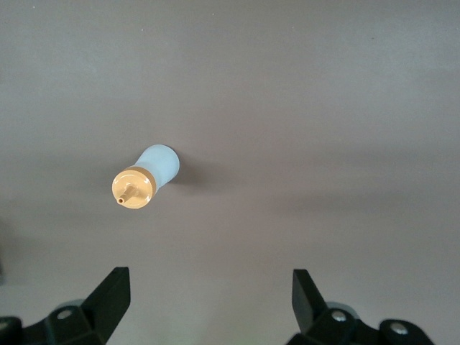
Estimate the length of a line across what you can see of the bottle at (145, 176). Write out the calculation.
Real size ≈ 4.6 cm
Edge pixels: (134, 164), (158, 189)
Apparent size = sqrt((158 - 134)^2 + (189 - 164)^2) = 35 px
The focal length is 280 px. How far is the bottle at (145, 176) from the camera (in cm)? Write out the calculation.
Distance from the camera = focal length * real size / apparent size = 280 * 4.6 / 35 = 36.8 cm
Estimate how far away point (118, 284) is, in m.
0.135
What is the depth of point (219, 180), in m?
0.520
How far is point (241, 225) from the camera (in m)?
0.543
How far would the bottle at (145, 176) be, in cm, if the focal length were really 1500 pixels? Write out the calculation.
Distance from the camera = focal length * real size / apparent size = 1500 * 4.6 / 35 = 197.1 cm
